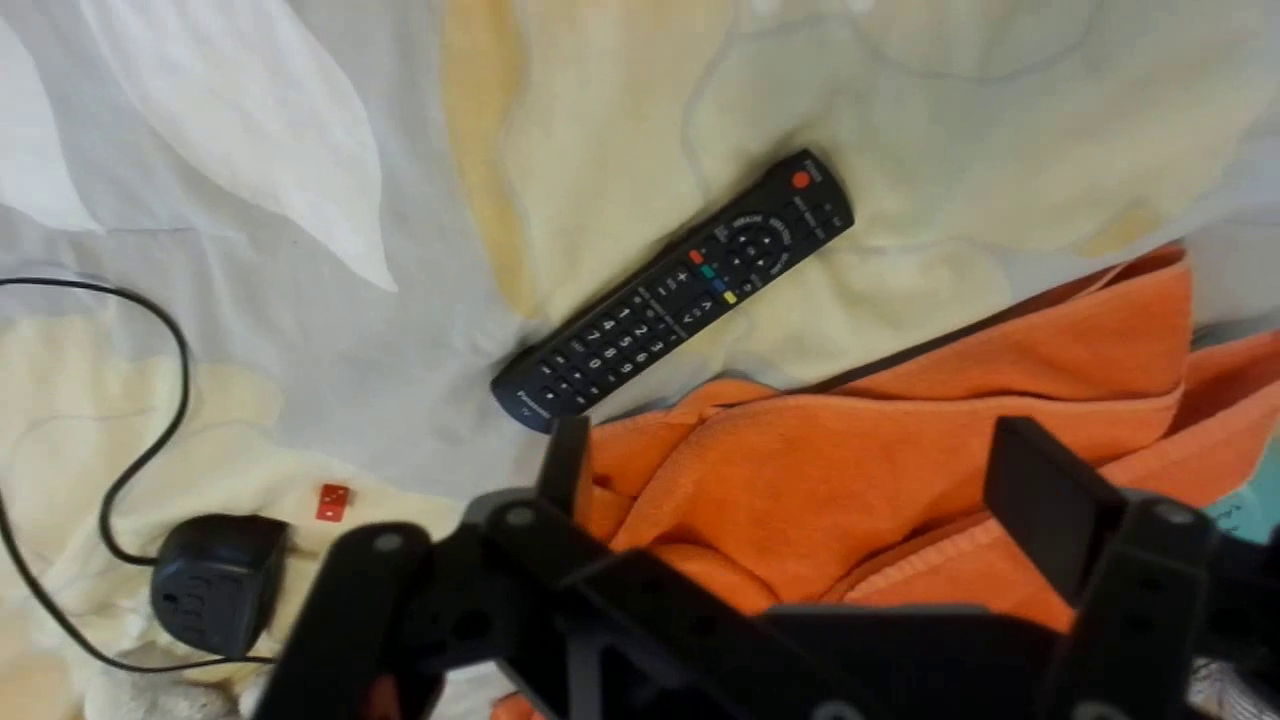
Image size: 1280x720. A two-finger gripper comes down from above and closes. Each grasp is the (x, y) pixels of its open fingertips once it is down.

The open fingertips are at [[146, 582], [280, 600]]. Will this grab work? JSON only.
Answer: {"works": true}

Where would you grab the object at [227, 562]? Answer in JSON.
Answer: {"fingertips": [[147, 580], [277, 604]]}

